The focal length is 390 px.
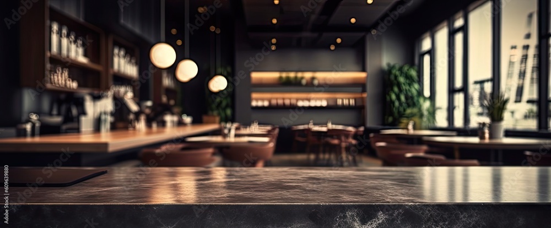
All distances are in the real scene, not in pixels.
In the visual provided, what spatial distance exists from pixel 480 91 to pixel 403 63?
342cm

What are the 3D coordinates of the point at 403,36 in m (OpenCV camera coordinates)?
(3.52, -2.15, 10.75)

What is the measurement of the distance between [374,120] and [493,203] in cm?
998

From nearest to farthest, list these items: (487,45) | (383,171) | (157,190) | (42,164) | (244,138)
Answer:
(157,190) < (383,171) < (42,164) < (244,138) < (487,45)

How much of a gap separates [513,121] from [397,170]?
611cm

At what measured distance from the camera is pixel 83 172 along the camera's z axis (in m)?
1.12

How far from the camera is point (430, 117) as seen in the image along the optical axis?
9.09 m

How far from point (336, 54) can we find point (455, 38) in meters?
3.06

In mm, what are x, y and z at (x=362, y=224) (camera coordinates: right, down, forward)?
(169, 214, 755)

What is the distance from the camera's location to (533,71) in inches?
228

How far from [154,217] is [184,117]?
718 centimetres

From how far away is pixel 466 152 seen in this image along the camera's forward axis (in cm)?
671

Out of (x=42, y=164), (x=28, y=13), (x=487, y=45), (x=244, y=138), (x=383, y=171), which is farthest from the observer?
(x=487, y=45)

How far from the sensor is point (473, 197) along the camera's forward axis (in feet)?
2.59

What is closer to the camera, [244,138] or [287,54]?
[244,138]

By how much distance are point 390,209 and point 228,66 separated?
10.3 meters

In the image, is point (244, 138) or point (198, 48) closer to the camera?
point (244, 138)

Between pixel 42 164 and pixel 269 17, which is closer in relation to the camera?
pixel 42 164

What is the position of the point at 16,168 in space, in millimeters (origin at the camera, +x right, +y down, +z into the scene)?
(-809, 170, 1220)

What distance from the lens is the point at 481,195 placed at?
82 cm

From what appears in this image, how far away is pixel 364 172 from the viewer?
3.91ft

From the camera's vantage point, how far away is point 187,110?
11.0 meters

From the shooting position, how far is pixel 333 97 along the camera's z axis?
10.9 metres
